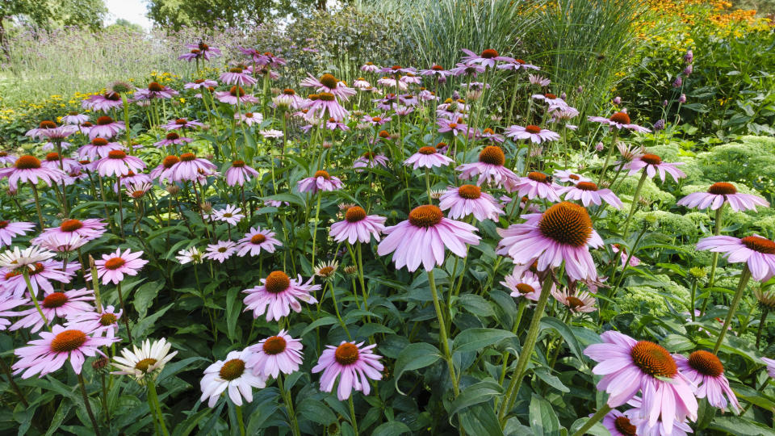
Now determine: the green stem @ [526, 349] or pixel [657, 367], which is farther from the camera? Answer in JSON.
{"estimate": "green stem @ [526, 349]"}
What depth would a depth sensor at the camera report for pixel [550, 232] in cm? No need to be exact. Answer in JSON.
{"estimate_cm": 37}
What is the direct line distance between the green stem @ [526, 349] and pixel [657, 367] in cm? No need to be exact. Answer in JSON.
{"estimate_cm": 10}
